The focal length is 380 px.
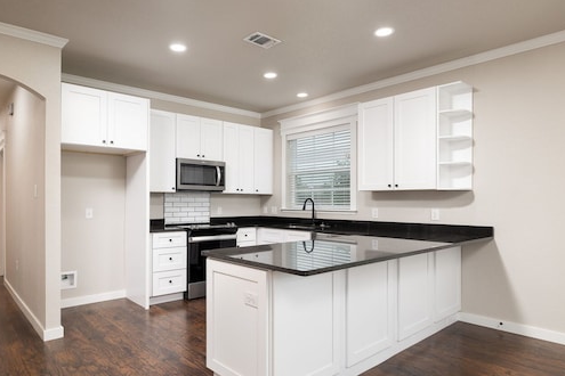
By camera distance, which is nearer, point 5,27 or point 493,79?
point 5,27

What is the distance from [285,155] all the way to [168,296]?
2.75 m

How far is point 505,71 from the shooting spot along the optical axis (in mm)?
3832

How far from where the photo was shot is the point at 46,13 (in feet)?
9.09

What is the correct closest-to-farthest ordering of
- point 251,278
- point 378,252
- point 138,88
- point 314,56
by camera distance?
point 251,278
point 378,252
point 314,56
point 138,88

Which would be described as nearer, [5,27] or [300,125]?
[5,27]

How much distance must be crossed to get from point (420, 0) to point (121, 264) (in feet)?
13.7

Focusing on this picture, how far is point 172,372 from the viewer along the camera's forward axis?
8.51ft

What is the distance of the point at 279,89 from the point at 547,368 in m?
3.88

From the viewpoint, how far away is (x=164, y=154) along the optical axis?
15.2 feet

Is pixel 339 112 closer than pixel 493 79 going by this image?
No

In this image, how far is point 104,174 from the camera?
4.43 m

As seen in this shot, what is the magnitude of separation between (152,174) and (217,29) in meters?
2.08

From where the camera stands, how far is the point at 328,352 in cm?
239

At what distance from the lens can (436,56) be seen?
13.0ft

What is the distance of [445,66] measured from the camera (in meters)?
4.18

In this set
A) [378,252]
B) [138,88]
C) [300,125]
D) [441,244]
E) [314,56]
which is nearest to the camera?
[378,252]

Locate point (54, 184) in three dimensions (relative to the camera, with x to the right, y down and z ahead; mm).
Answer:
(-2046, -36, 3190)

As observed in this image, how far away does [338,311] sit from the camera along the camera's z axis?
2.46 metres

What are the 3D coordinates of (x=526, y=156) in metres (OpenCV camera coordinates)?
(2.23, -0.28, 3.67)

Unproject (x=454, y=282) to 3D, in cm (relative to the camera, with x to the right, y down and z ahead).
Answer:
(173, 96, 395)

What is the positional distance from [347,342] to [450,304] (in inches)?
70.2

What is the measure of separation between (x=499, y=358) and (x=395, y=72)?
2999 mm
